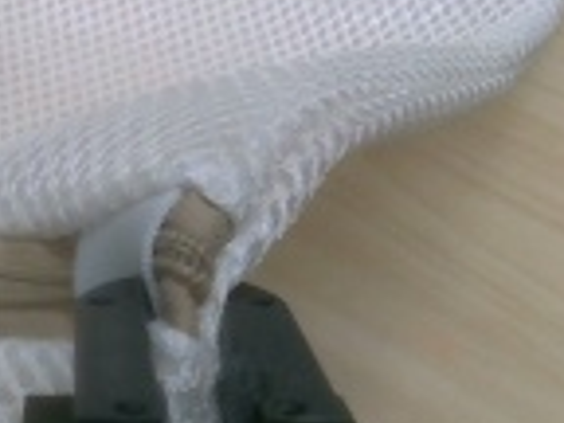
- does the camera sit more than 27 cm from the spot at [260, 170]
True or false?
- False
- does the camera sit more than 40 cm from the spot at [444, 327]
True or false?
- False
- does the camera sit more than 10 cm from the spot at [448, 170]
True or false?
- True
